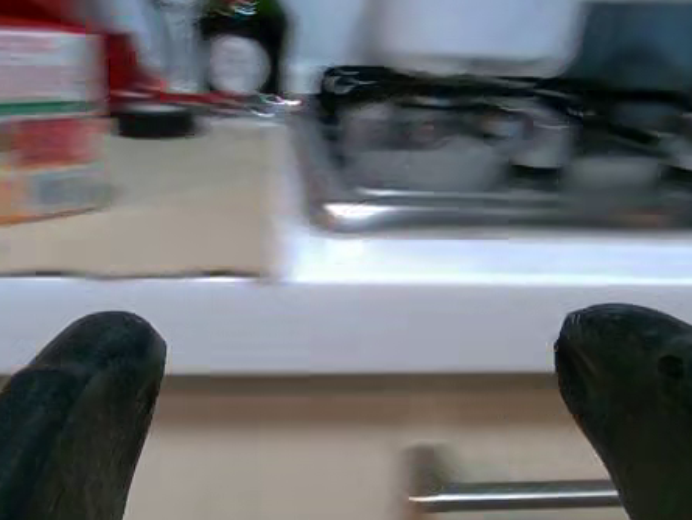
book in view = No
greater camera distance (the point at column 361, row 61, the point at column 316, row 151) = The point at column 361, row 61
camera-nearest of the point at column 5, row 35 and the point at column 493, row 436 = The point at column 5, row 35
metal door handle position in the image = column 510, row 497
